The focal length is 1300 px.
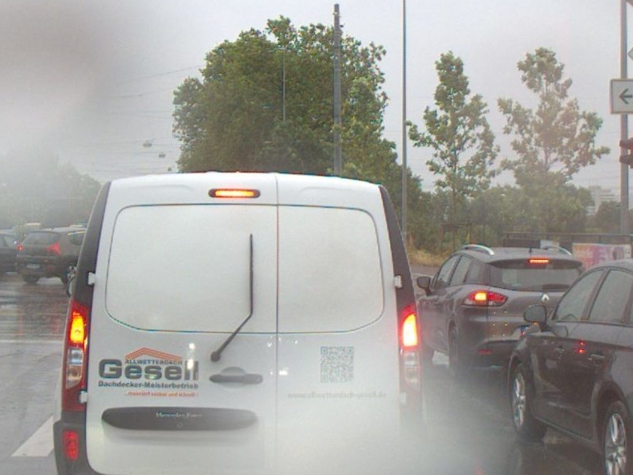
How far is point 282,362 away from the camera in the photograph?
5.75 metres

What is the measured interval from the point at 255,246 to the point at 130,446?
1.00 metres

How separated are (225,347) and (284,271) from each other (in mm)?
414

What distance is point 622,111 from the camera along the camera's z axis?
23302 millimetres

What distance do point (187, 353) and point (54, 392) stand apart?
0.63m

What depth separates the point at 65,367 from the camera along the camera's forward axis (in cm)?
572

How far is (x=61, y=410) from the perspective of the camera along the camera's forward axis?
558 cm

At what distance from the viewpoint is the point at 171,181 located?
5.81m

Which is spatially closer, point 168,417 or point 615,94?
point 168,417

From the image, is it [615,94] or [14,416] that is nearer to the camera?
[14,416]

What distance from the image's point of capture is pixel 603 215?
23598 millimetres

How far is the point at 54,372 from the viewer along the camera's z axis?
5.72 metres

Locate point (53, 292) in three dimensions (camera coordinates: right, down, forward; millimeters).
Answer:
(-1145, 228, 5605)

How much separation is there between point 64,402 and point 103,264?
0.61 m

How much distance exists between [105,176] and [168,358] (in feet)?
2.78

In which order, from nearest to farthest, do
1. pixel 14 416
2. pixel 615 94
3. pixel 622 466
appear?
1. pixel 14 416
2. pixel 622 466
3. pixel 615 94

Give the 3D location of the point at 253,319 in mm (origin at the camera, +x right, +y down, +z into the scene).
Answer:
(-278, 347, 5727)

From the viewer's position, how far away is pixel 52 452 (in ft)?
18.6

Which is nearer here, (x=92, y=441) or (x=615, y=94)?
(x=92, y=441)

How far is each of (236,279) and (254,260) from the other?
4.6 inches

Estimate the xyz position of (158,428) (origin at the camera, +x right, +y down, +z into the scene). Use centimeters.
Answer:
(-70, 80, 568)

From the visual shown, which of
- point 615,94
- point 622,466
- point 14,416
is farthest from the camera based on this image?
point 615,94

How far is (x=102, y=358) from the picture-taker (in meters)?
5.72
